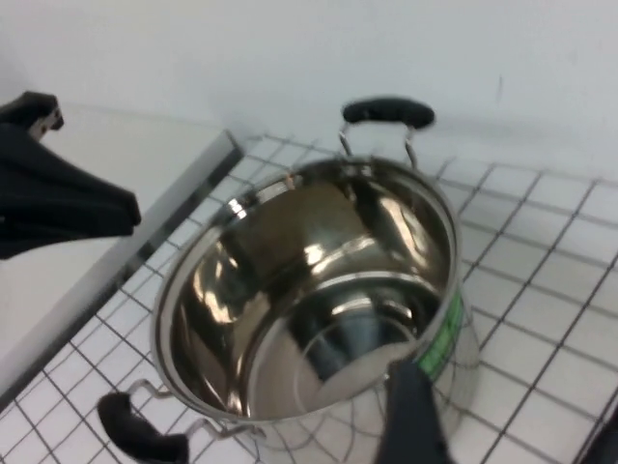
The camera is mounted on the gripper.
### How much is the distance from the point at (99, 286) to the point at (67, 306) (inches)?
About 1.6 inches.

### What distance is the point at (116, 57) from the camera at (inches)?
About 32.3 inches.

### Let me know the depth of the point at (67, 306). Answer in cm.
About 64.4 centimetres.

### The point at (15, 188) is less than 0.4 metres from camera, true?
Yes.

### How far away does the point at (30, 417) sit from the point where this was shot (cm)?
About 57.1 centimetres.

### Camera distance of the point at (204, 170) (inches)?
About 29.6 inches.

